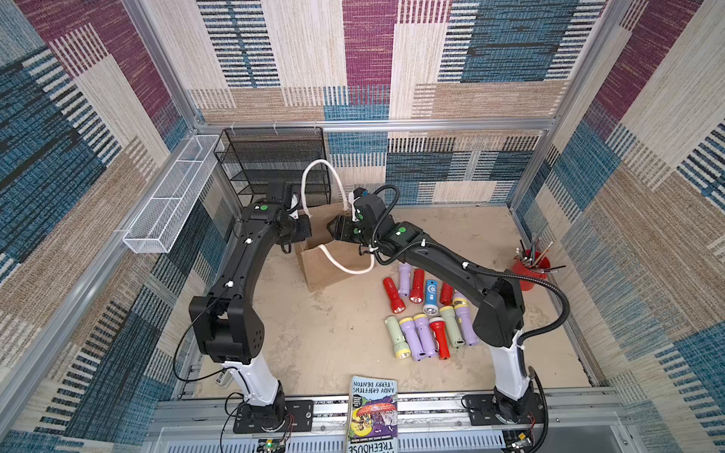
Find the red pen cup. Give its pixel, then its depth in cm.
(545, 261), 92.7 cm
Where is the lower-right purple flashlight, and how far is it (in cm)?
(421, 321), 87.8 cm
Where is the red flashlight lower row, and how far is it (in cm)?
(437, 324), 87.2 cm
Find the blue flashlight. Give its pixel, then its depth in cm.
(431, 308), 90.7 cm
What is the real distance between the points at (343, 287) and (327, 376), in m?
0.294
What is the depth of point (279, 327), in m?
0.902
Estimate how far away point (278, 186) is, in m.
0.673
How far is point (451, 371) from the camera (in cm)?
82.3
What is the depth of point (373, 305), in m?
0.946
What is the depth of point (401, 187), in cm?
120.2
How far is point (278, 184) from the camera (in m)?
0.673
